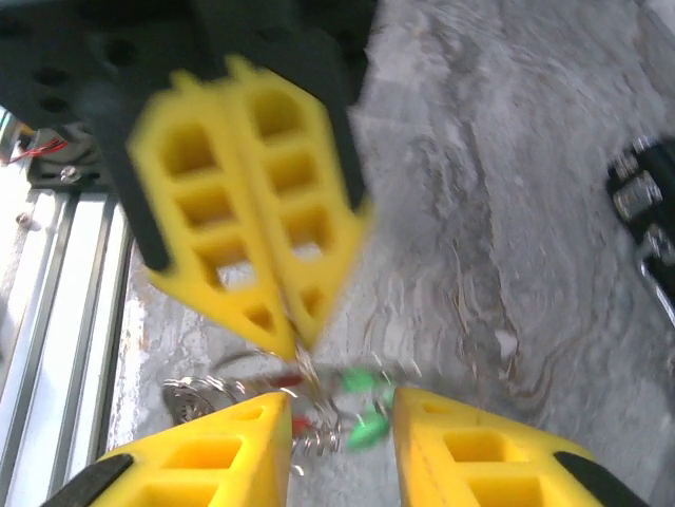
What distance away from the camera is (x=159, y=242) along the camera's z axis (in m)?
0.08

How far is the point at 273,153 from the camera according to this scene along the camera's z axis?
8.5 centimetres

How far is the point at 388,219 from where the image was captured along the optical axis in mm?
374

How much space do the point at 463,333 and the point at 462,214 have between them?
0.12m

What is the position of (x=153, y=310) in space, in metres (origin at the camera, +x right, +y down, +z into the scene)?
(-0.137, 0.041, 0.304)

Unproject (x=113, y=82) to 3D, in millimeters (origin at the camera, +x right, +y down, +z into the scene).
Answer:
(-47, -35, 84)

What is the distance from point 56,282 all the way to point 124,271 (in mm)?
48

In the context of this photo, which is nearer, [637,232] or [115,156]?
[115,156]

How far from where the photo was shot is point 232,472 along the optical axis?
0.198ft

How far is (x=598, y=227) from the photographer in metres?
0.40

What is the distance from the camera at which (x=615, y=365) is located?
332mm

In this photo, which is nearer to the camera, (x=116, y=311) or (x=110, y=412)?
(x=110, y=412)

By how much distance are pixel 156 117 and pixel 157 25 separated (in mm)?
21

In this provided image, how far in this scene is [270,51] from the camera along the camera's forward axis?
0.08 m

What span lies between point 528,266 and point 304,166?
1.090ft

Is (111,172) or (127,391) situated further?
(127,391)

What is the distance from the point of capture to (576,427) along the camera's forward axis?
0.993 feet
